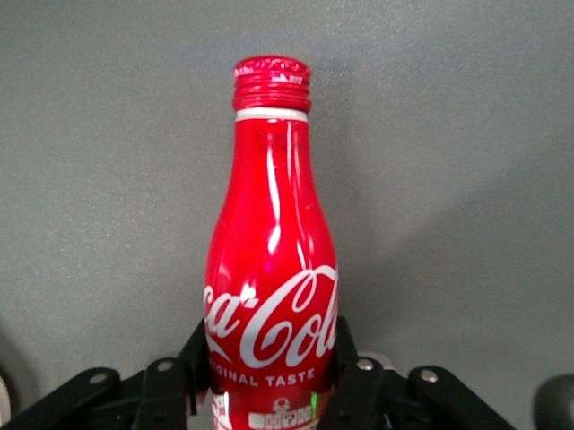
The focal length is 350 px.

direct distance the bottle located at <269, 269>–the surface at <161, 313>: 85 mm
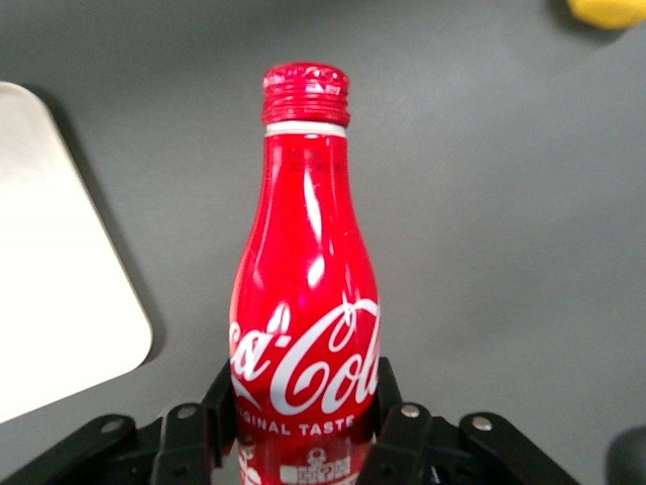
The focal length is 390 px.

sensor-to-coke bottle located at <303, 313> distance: 109 mm
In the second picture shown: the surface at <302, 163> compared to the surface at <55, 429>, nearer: The surface at <302, 163>
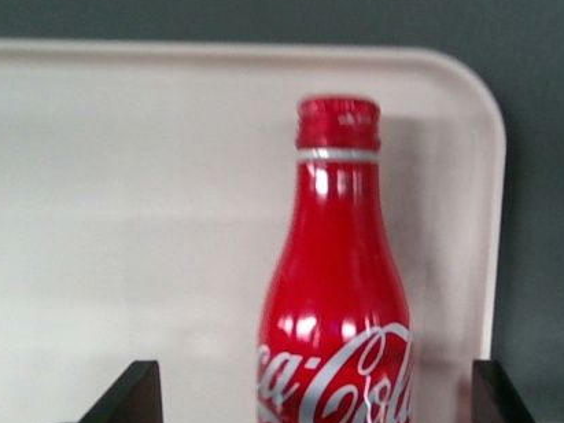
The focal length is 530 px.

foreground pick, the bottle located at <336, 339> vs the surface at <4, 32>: The bottle located at <336, 339>
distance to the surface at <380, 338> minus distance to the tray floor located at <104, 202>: -75 mm
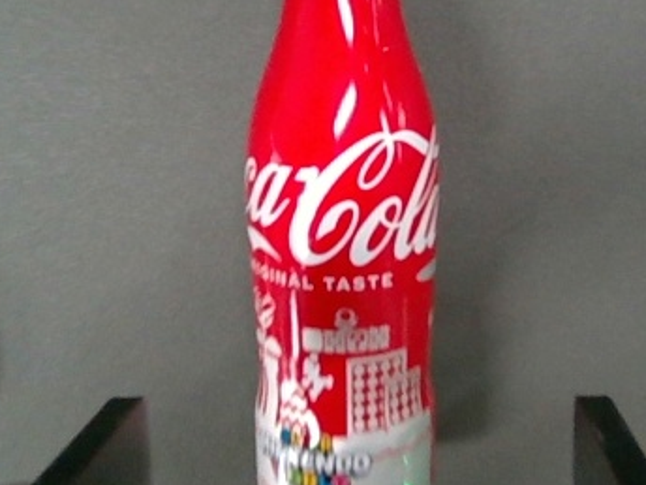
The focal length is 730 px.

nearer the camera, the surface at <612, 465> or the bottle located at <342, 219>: The surface at <612, 465>
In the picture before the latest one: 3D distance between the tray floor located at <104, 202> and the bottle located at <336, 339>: 127 mm
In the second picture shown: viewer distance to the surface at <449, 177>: 353 mm
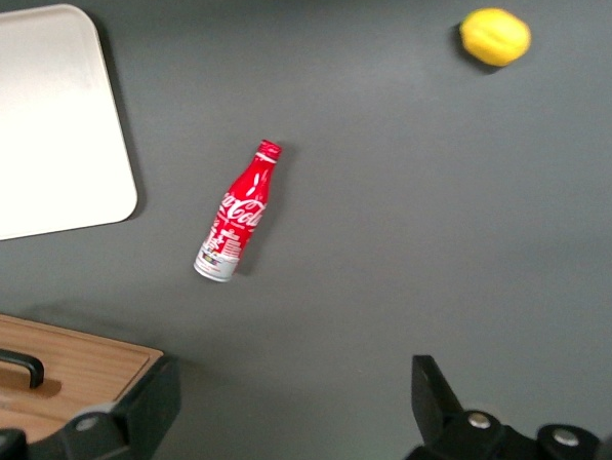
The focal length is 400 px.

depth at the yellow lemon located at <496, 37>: 448 mm
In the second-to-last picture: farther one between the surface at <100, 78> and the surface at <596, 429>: The surface at <100, 78>
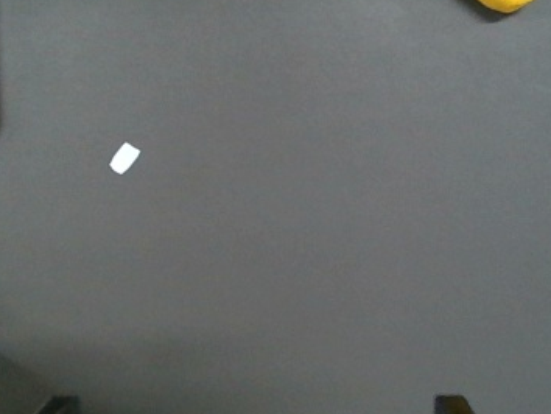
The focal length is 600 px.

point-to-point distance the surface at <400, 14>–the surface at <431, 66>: 56 mm
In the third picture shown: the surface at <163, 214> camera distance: 231 mm
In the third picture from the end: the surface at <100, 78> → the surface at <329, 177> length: 92 mm
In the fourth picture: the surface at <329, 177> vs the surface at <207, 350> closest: The surface at <329, 177>
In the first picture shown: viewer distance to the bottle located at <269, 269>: 109 mm
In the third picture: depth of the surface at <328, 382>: 161 mm
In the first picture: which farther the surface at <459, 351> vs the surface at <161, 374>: The surface at <459, 351>
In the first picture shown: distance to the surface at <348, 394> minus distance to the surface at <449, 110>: -62 mm
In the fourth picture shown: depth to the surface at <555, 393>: 238 mm
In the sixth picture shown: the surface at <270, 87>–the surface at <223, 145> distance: 70 mm
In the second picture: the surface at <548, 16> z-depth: 341 mm
